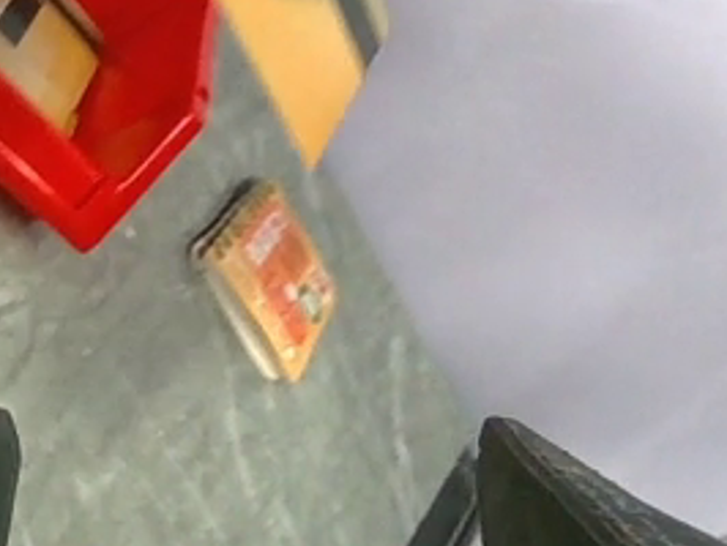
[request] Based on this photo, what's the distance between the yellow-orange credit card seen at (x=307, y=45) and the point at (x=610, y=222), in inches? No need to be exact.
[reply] About 18 inches apart.
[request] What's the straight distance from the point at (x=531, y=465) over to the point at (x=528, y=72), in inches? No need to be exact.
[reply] It comes to 24 inches.
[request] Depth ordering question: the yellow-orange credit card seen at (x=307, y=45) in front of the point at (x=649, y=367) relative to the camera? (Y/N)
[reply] Y
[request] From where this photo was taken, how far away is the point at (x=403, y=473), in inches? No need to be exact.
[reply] Somewhere near 24 inches.
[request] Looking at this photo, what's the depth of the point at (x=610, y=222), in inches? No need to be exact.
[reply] It's 28 inches away.
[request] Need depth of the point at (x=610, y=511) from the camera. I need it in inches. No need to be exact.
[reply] Roughly 4 inches.
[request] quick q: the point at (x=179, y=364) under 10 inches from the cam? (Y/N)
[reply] N
